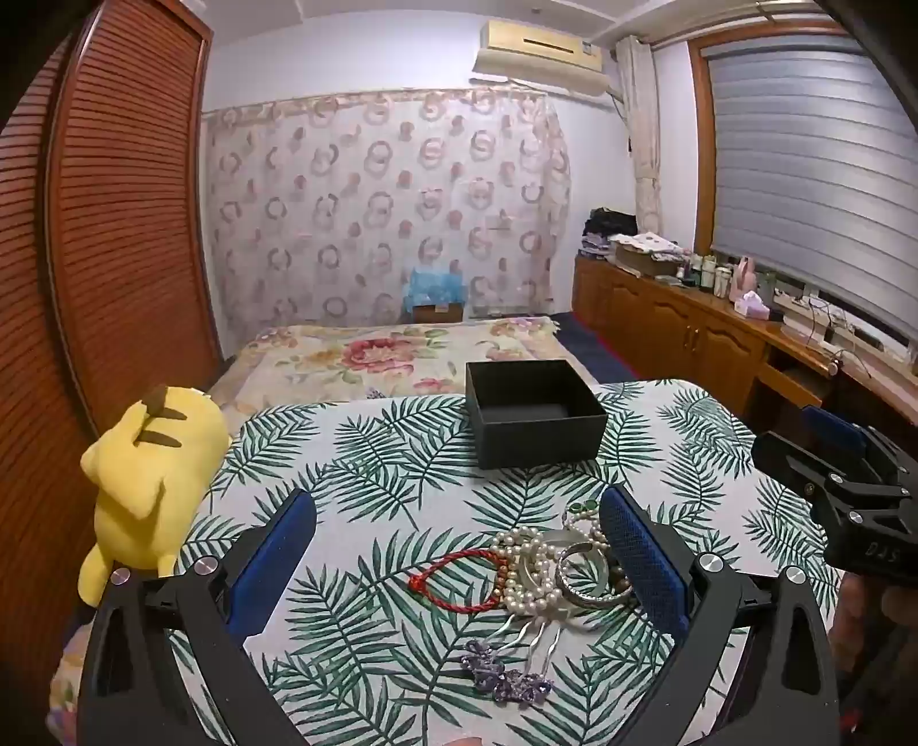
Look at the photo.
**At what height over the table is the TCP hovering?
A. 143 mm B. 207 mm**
A.

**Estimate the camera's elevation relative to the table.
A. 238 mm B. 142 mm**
A.

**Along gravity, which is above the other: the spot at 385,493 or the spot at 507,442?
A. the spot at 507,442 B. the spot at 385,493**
A.

